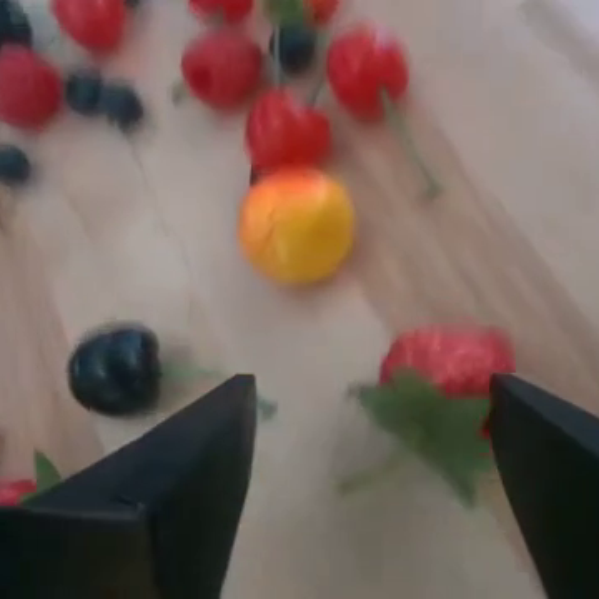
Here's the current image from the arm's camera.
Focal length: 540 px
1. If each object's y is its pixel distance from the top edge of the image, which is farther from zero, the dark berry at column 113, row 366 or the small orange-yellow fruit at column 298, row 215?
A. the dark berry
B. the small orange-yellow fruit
A
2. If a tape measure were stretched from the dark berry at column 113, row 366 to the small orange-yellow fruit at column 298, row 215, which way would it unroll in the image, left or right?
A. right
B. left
A
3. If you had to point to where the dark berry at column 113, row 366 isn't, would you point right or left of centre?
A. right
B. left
A
